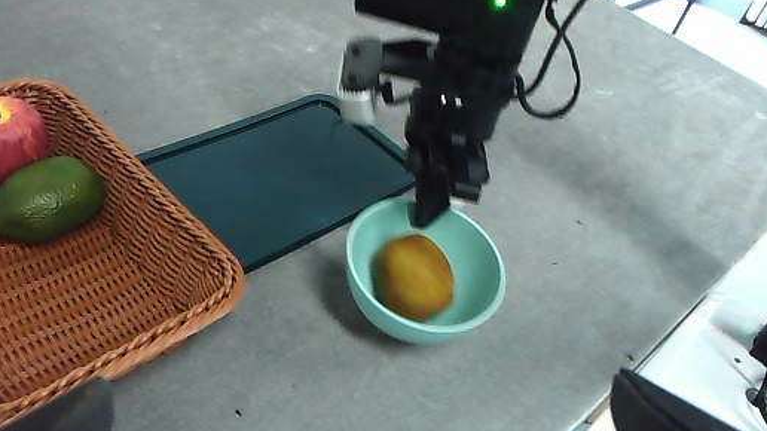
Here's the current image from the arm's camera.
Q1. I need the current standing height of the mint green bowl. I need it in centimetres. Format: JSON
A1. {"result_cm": 6.1}

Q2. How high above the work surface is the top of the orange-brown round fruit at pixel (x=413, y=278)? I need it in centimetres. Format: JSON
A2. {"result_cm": 6.0}

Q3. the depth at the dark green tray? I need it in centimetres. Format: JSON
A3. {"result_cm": 62.1}

